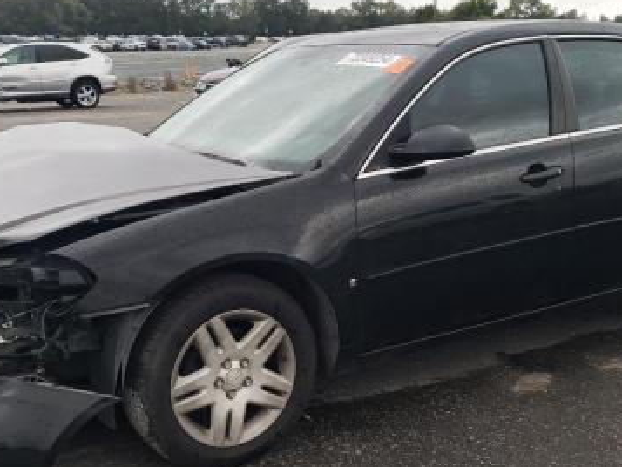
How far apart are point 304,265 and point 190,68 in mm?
32045

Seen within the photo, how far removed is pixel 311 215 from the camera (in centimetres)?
330

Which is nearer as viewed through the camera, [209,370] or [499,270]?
[209,370]

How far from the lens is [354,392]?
156 inches

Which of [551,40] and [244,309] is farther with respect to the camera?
[551,40]

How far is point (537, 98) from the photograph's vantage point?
160 inches

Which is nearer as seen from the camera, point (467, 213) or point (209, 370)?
point (209, 370)

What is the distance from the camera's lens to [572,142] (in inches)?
160

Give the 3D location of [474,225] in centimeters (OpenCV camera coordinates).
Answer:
(67, -3, 371)

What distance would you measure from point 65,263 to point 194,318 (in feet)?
1.53

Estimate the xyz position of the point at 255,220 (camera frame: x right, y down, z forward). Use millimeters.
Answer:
(-197, -45, 3175)

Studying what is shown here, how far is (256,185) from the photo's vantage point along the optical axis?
3288 millimetres

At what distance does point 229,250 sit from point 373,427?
1.03 metres

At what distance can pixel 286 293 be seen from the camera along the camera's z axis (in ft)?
10.8

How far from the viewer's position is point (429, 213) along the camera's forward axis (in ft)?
11.7

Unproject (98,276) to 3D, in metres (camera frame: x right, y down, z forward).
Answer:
(-0.67, 0.14, 2.84)

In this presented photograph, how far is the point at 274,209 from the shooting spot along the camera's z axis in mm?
3234

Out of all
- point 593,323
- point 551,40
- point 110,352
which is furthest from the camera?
point 593,323

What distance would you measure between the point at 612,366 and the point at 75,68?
756 inches

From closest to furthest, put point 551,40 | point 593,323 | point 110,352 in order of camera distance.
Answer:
point 110,352 → point 551,40 → point 593,323

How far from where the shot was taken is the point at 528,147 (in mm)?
3931

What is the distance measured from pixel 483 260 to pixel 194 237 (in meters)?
1.34

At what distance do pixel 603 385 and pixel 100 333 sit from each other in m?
2.33
